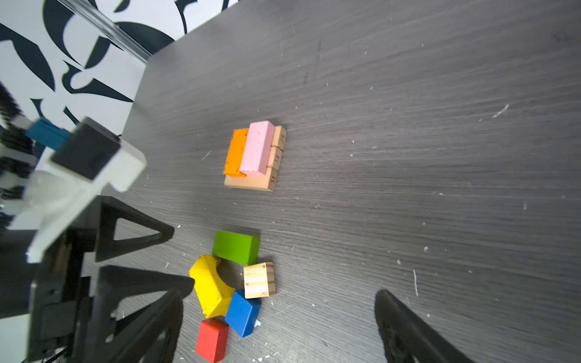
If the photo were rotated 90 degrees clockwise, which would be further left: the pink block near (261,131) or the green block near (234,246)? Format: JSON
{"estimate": "the green block"}
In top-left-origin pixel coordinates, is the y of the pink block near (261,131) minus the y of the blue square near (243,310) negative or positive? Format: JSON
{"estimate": "negative"}
